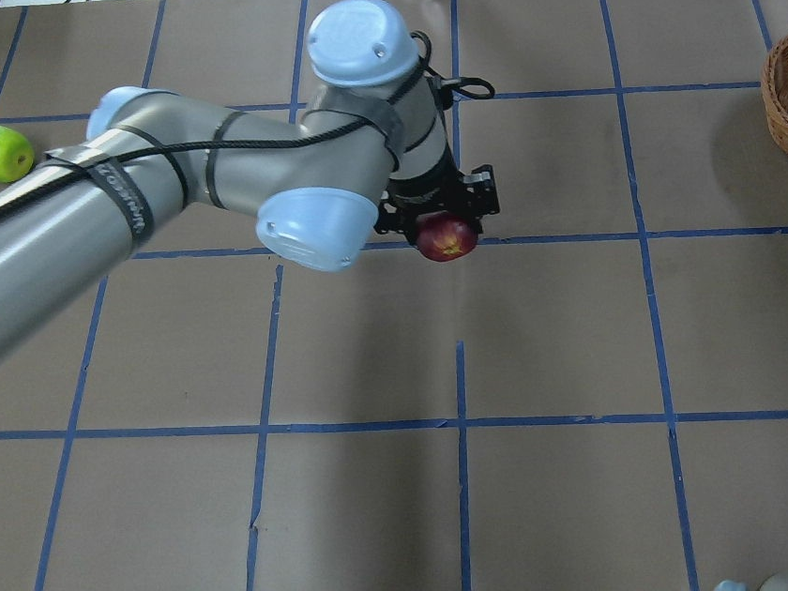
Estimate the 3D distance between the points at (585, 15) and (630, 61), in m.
0.111
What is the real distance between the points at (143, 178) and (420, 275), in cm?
47.5
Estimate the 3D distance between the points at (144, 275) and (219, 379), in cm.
19.2
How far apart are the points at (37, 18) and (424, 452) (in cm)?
96.7
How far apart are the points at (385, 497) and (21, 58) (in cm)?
91.5
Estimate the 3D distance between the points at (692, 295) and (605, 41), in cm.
42.3
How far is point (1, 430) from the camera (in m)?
0.811
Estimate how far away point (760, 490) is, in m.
0.738
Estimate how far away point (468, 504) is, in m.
0.744
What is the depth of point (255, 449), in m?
0.787
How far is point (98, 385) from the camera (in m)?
0.830
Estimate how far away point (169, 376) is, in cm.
83.0
